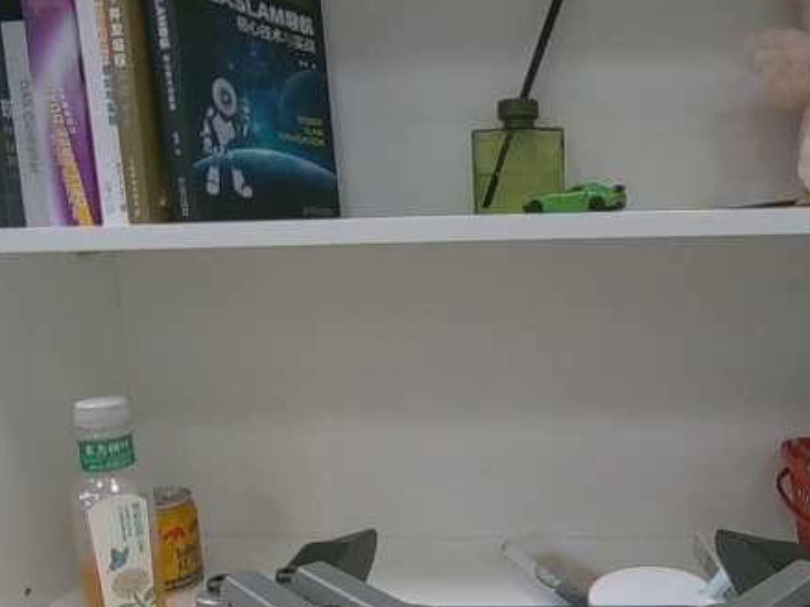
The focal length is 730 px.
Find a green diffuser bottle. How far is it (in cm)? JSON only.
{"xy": [517, 155], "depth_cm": 70.1}
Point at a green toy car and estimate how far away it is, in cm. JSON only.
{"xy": [583, 200], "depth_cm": 52.6}
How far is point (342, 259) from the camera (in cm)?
76.6
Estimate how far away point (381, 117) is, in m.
0.738
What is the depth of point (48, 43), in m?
0.579
